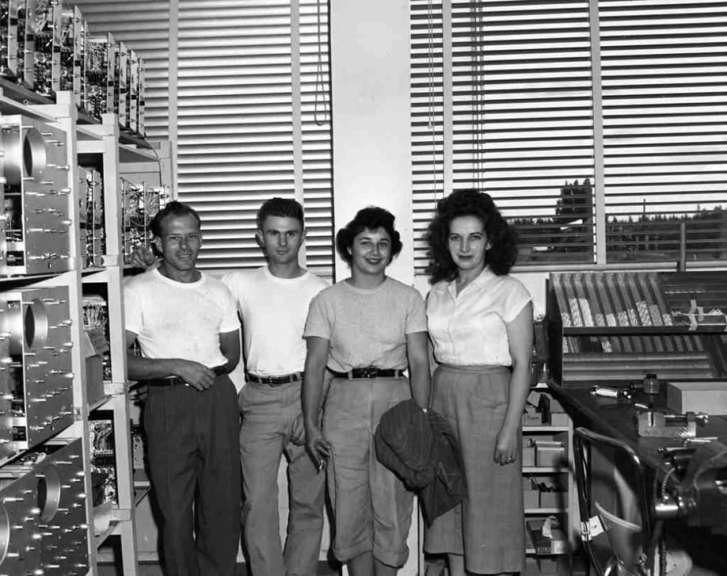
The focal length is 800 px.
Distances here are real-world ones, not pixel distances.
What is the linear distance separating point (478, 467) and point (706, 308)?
143cm

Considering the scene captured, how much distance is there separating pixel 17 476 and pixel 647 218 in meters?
3.20

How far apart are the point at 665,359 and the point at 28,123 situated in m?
2.85

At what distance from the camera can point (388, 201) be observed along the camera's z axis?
376 centimetres

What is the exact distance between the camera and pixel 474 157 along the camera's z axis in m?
4.19

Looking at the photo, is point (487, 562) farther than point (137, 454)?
No

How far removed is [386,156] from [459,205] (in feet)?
2.19

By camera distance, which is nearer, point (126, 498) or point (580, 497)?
point (580, 497)

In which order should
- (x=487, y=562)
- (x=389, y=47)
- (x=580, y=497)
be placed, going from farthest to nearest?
(x=389, y=47) → (x=487, y=562) → (x=580, y=497)

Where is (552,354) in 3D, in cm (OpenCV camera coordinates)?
(90, 31, 383)

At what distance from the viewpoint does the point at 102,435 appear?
3283 mm

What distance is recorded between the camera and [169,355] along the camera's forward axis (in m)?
3.23

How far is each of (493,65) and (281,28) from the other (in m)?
1.12

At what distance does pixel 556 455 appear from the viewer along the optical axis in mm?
3771

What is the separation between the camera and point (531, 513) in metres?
3.82

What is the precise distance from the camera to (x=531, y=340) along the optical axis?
3.09 metres

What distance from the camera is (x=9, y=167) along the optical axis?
7.49 ft

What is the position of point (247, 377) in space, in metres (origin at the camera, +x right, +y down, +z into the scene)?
(-0.51, 0.39, 3.51)

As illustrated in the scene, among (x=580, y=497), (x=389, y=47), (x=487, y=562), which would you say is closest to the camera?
(x=580, y=497)

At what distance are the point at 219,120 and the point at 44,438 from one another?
2.23m

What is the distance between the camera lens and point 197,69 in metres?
4.21

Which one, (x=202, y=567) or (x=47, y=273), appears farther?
(x=202, y=567)

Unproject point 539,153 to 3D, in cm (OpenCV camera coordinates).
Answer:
(92, -70, 420)
